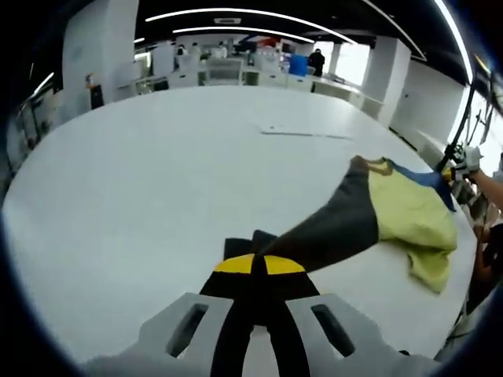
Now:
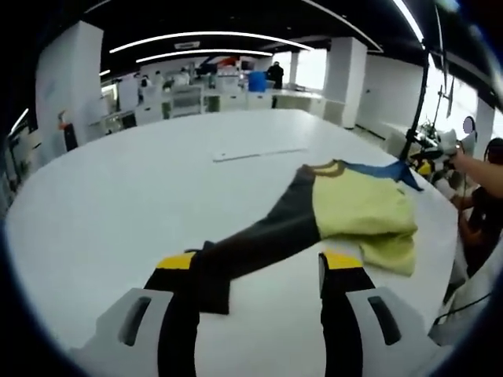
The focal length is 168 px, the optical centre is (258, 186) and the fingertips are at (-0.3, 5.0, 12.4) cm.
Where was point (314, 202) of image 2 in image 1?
[372, 199]
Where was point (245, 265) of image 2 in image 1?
[309, 263]
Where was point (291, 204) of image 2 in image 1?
[350, 196]
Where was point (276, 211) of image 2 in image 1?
[336, 201]
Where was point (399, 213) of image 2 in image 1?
[446, 228]
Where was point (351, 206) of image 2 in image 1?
[404, 211]
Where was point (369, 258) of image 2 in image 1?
[416, 270]
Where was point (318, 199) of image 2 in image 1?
[375, 197]
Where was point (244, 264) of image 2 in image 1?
[307, 261]
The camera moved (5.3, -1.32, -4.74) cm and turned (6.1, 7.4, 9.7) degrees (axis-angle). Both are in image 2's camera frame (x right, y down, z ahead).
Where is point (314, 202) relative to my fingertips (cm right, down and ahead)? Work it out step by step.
Same point in image 1: (372, 199)
Lens distortion: too large to triangulate
Depth ≈ 29.1 cm
Right of the camera ≈ 10.3 cm
Down from the camera ≈ 2.8 cm
From the fingertips = (right, down, depth) - fingertips = (10.3, 2.8, 29.1) - (-0.3, 5.0, 12.4) = (10.6, -2.2, 16.7) cm
Would closing now pinch that exact spot? no
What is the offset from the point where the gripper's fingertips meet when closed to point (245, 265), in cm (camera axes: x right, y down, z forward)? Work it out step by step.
Same point in image 1: (309, 263)
Lens distortion: too large to triangulate
Depth ≈ 18.6 cm
Right of the camera ≈ -1.5 cm
Down from the camera ≈ 9.5 cm
From the fingertips = (right, down, depth) - fingertips = (-1.5, 9.5, 18.6) - (-0.3, 5.0, 12.4) = (-1.2, 4.5, 6.2) cm
Would closing now pinch that exact spot? no
